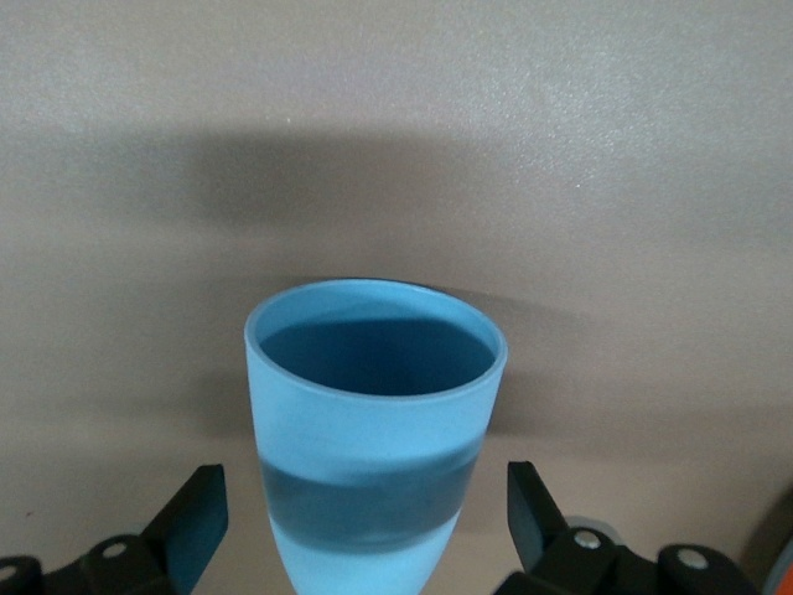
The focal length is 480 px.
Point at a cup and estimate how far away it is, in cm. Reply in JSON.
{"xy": [376, 372], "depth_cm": 18.6}
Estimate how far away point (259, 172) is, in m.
0.167
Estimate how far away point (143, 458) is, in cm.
20.8
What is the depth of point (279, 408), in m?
0.128
